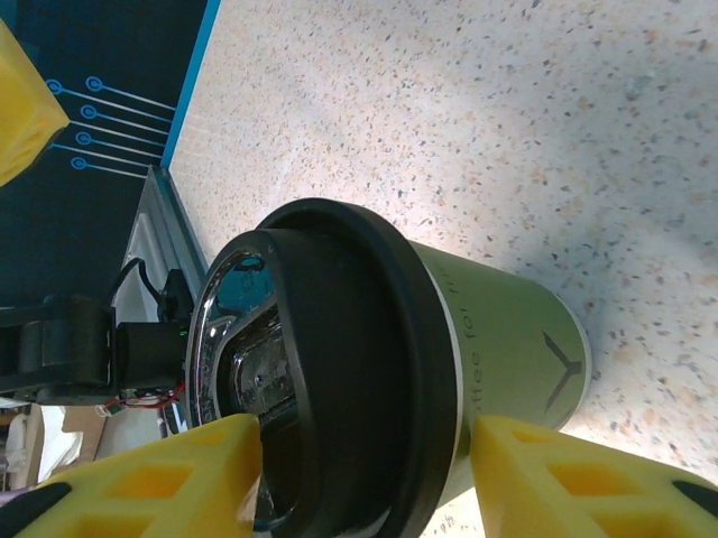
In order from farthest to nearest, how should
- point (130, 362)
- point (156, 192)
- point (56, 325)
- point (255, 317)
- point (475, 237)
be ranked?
point (156, 192) > point (130, 362) > point (56, 325) > point (475, 237) > point (255, 317)

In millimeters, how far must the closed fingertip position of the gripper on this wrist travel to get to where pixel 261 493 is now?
27

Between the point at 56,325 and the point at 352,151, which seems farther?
the point at 56,325

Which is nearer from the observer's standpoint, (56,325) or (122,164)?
(56,325)

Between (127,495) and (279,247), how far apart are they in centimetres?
4.9

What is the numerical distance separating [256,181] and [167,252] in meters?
0.218

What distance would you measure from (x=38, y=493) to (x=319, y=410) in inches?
1.62

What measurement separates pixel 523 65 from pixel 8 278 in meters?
0.740

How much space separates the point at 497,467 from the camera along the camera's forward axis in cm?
7.8

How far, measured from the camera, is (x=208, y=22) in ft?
1.654

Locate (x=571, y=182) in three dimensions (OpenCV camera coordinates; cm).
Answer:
(8.1, -3.5, 16.9)

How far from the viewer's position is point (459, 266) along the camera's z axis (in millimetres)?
116

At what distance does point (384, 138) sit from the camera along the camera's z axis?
25.2cm

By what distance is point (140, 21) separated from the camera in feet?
1.693

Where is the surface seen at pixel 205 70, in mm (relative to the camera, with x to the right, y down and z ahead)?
(-173, -228, 487)

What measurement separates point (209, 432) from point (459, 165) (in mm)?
171

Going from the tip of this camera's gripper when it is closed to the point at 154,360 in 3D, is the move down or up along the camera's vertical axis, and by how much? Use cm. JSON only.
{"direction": "down", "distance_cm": 4.3}

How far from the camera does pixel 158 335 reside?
0.396 m

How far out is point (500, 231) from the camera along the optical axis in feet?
0.626

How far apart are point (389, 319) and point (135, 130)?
627mm

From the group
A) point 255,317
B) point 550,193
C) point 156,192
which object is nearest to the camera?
point 255,317

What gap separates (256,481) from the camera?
8.8cm

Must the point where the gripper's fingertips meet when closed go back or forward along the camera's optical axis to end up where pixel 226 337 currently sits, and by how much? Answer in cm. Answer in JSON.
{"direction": "forward", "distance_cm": 1.8}

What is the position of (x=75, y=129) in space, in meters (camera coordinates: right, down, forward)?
(-0.363, -0.184, 0.554)

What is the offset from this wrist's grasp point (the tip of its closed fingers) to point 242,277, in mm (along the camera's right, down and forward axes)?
(-30, -34, 14)

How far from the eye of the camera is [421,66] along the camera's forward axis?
0.235 m

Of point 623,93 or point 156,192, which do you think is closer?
point 623,93
